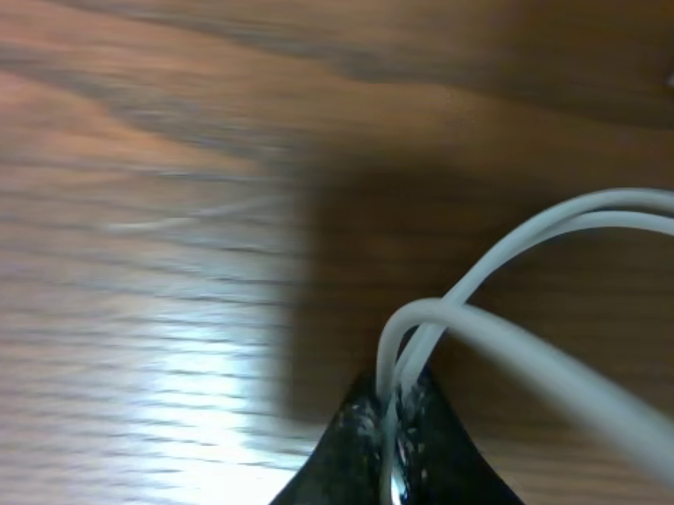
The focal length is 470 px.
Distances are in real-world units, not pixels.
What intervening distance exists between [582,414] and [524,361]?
0.018m

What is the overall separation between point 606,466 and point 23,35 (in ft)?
0.477

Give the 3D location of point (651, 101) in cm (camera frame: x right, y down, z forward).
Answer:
(6.0, -2.9, 8.3)

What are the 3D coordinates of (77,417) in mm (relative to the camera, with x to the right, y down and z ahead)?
(-55, 35, 105)

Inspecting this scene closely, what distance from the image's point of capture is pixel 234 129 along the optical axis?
9.2 centimetres

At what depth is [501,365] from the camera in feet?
0.308

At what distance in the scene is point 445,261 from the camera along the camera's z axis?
9.2 cm

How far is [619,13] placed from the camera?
0.267 ft

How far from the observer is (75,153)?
0.096 meters

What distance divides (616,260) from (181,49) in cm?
9.4

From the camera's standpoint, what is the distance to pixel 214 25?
0.293ft

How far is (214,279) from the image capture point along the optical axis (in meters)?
0.097

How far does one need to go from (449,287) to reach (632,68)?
5.4cm

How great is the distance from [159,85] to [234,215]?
0.092 ft

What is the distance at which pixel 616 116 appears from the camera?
8.4 centimetres

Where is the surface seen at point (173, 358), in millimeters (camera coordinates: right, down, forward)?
(-33, 22, 100)

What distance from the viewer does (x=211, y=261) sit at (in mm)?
97

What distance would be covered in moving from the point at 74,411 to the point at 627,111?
0.420 ft
